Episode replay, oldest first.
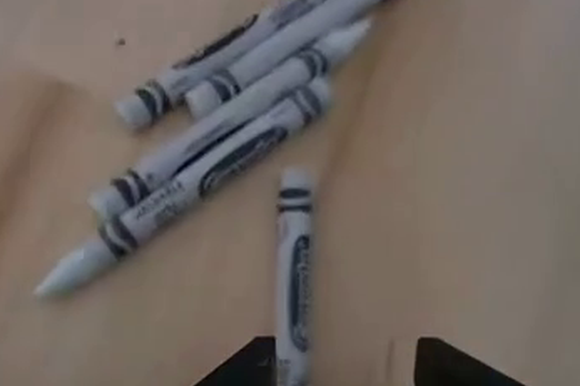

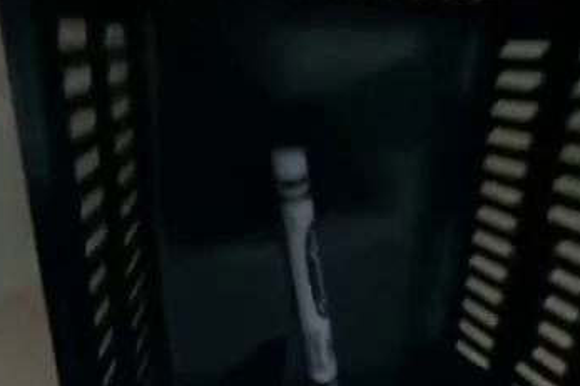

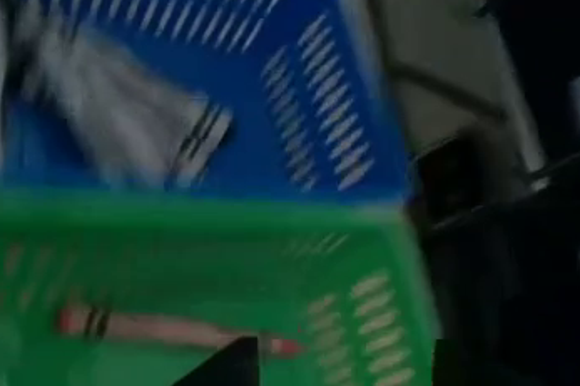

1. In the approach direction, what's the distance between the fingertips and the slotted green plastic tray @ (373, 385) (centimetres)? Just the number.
7.9
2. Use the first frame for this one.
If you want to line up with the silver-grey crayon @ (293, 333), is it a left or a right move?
left
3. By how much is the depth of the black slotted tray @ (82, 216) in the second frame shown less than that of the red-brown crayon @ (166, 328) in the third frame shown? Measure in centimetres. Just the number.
9.1
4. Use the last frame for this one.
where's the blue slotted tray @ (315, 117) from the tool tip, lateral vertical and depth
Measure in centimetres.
0.5 to the left, then 3.8 up, then 14.4 forward
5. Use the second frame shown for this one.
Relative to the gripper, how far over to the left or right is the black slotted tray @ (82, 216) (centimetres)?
4.7 to the left
